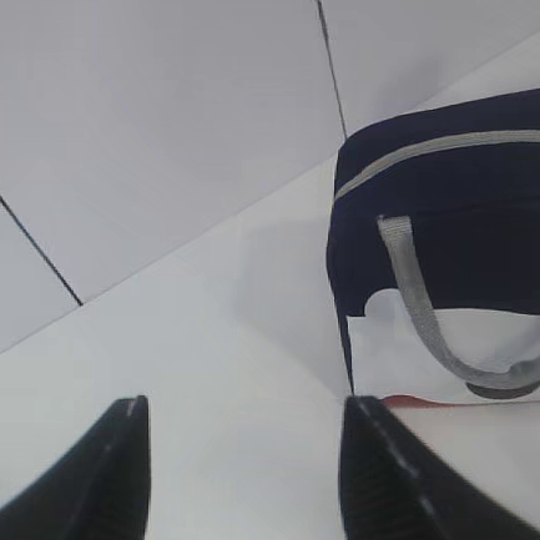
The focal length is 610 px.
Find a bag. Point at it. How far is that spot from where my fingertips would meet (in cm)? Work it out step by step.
Where the fingertips would meet: pixel (247, 460), depth: about 12.0 cm
Bag: pixel (480, 237), depth: about 38.5 cm
Forward = object depth - fingertip depth = 38.5 - 12.0 = 26.5 cm
Right of the fingertips: about 15.2 cm
Down from the fingertips: about -6.1 cm
Distance = sqrt(forward^2 + right^2 + down^2) = sqrt(26.5^2 + 15.2^2 + (-6.1)^2) = 31.2 cm
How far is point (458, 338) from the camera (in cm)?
43.3
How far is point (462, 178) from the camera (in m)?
0.393
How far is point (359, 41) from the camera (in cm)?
69.8
